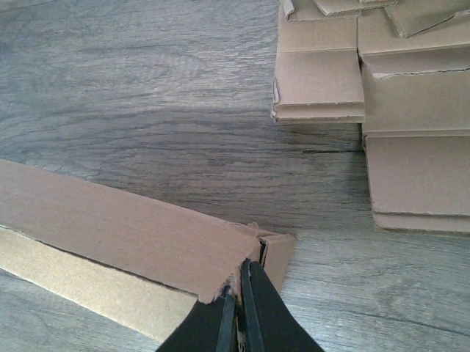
Getting the TCP in line with the box near [134, 258] takes 3.8 cm to the left and 0.0 cm up.
The forward offset of the box near [134, 258] from the gripper's fingertips along the gripper's pointing direction is 0.9 cm.
